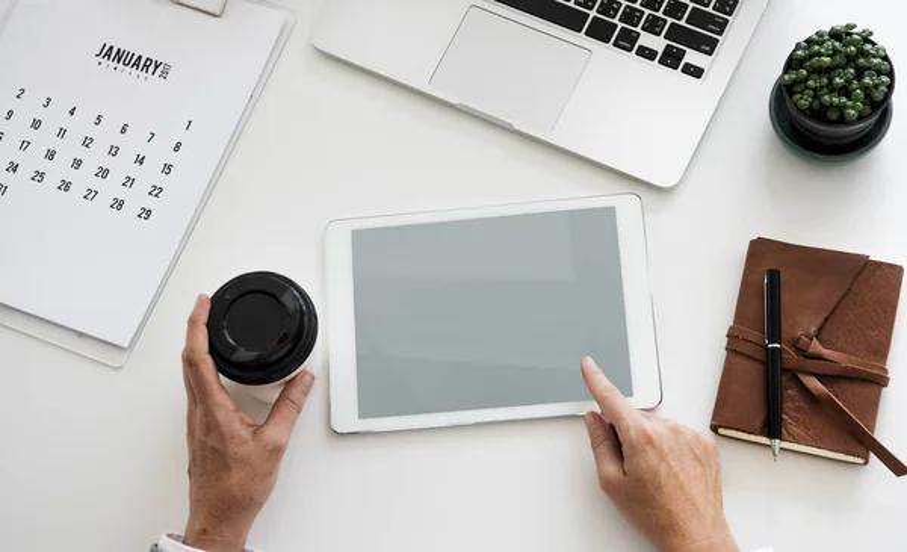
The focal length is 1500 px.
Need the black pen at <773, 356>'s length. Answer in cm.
14.1
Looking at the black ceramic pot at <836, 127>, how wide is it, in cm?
7.4
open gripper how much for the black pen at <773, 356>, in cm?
1.1
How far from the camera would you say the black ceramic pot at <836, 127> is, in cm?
109.5
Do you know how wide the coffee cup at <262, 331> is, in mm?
92
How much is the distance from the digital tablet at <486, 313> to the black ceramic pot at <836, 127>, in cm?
29.3
